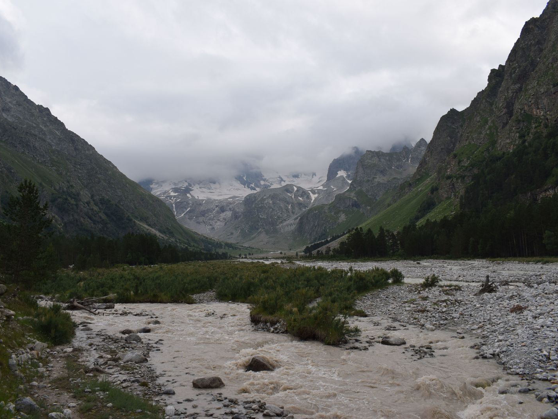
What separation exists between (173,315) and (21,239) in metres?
21.7

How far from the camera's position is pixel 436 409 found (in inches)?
458

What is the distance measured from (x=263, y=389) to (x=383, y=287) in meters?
29.8

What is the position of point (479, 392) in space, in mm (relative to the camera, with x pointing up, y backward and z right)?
(-6814, -12657, 7434)

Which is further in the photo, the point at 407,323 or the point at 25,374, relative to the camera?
the point at 407,323

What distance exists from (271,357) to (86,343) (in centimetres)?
1137

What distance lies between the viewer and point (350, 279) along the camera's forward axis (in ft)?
135

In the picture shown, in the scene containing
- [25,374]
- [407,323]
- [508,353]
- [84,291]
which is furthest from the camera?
[84,291]

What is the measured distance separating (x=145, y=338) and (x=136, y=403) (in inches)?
452

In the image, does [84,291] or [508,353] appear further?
[84,291]

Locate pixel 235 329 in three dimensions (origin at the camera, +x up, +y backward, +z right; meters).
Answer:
(-8.79, -24.80, -3.18)

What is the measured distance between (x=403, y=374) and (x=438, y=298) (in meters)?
18.0

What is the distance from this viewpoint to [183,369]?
16.1 m

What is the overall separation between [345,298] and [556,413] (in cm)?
2111

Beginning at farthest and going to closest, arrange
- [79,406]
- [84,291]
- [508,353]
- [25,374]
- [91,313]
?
[84,291] > [91,313] > [508,353] > [25,374] > [79,406]

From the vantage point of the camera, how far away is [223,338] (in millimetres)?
22203

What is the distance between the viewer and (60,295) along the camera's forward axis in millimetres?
40230

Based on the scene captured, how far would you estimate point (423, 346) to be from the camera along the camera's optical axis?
18631mm

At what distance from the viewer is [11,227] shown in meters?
41.4

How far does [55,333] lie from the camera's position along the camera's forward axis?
19.6 m

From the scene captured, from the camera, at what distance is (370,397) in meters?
12.9

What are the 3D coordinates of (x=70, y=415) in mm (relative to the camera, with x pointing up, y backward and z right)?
(-6278, -10252, -6361)

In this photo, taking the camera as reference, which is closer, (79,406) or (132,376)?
(79,406)
